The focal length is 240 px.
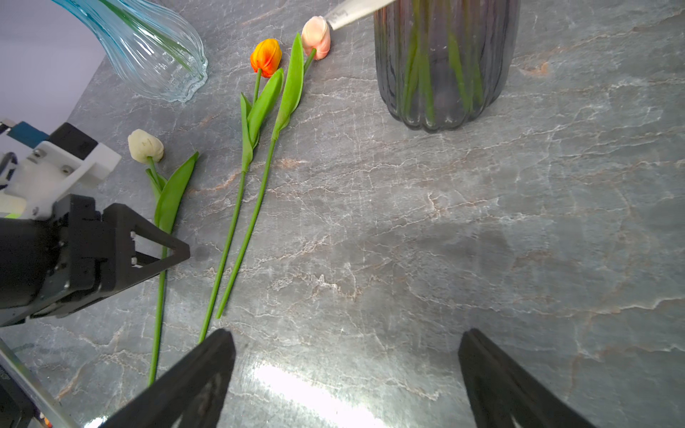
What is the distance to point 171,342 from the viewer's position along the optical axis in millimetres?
239

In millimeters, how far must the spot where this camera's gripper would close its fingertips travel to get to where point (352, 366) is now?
104

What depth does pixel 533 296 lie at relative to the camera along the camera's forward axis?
158 millimetres

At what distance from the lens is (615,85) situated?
0.181 metres

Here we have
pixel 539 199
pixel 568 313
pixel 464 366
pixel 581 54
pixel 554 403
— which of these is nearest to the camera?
pixel 554 403

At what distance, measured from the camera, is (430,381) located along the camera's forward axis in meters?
0.162

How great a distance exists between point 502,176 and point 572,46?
12.5 cm

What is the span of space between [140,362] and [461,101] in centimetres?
37.2

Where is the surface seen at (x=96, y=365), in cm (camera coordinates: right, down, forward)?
(-26.9, 16.0, 26.0)

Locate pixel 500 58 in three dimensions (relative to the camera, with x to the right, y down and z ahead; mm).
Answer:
(107, -96, 165)

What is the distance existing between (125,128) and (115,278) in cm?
34.2

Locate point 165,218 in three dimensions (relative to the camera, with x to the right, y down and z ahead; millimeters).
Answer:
(-209, 12, 279)

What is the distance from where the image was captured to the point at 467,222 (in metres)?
0.185

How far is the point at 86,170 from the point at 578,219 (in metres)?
0.378

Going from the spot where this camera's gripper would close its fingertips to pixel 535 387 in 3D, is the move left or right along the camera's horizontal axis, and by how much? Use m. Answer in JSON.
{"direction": "right", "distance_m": 0.052}

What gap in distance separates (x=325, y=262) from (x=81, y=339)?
315mm

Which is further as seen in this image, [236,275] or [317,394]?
[236,275]

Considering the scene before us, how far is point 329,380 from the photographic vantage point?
0.182 metres

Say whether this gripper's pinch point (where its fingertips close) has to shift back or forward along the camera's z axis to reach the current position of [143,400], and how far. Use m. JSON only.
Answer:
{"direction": "back", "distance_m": 0.035}

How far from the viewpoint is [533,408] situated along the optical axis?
0.061 meters

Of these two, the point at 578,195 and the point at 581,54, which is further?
the point at 581,54

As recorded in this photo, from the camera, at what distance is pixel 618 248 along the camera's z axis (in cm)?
15.2

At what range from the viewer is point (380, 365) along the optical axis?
0.174 m

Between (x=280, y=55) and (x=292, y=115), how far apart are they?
9.0cm

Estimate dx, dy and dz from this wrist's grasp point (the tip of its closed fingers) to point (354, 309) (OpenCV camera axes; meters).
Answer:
(0.008, 0.025, 0.097)

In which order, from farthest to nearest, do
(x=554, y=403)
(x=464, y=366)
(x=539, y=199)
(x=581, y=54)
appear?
(x=581, y=54) → (x=539, y=199) → (x=464, y=366) → (x=554, y=403)
